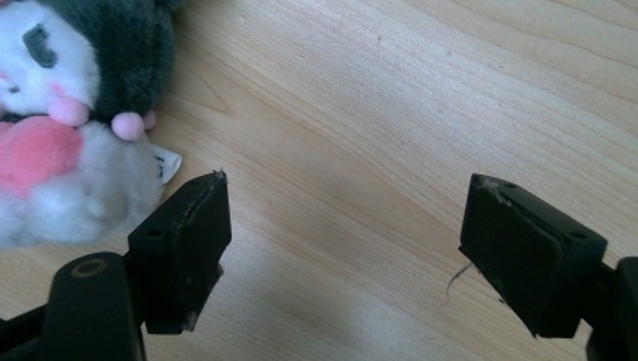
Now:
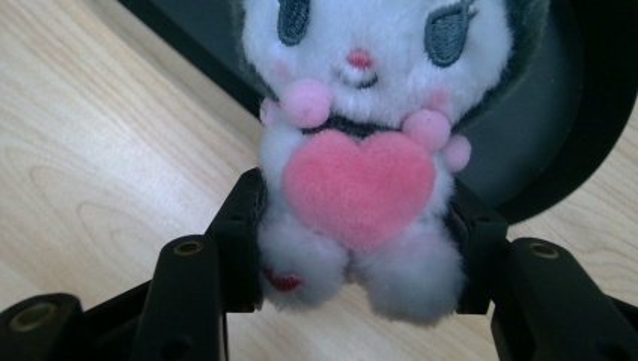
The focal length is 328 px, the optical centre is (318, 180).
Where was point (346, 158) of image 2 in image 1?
out of view
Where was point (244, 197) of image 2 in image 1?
on the gripper
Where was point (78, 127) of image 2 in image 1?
out of view
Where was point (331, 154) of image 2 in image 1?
out of view
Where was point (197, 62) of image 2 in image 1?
out of view
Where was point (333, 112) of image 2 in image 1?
moved
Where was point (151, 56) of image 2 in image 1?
out of view
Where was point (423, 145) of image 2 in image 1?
moved
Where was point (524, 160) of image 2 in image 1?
out of view
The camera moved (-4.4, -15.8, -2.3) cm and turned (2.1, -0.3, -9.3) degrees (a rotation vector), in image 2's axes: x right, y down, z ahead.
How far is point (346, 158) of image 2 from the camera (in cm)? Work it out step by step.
In image 1: out of view, so can't triangulate
Estimated depth: about 6.8 cm
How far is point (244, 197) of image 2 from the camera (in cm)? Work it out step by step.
In image 1: it moves with the camera, so can't triangulate
Estimated depth: about 8.3 cm
